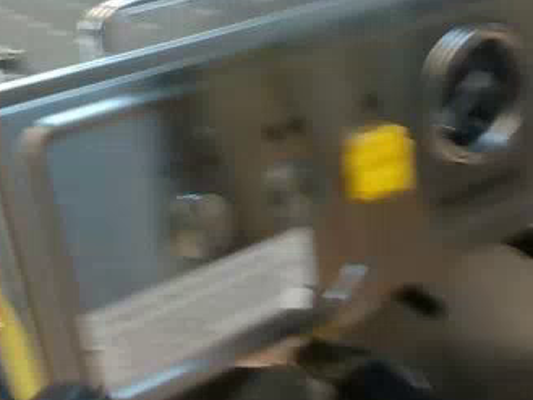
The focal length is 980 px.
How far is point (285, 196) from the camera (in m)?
0.285
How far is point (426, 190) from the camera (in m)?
0.319
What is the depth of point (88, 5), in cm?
30.7
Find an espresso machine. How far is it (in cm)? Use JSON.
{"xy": [271, 115], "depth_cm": 27.3}
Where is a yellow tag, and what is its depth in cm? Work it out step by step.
Location: (379, 151)
Endpoints: (377, 127), (381, 198)
Span in pixels = √((381 − 377)² + (198 − 127)²) = 71 px
Physical span ≈ 2.3 cm
Depth = focal length × physical span ÷ span in pixels = 980 × 2.3 ÷ 71 = 31.7 cm
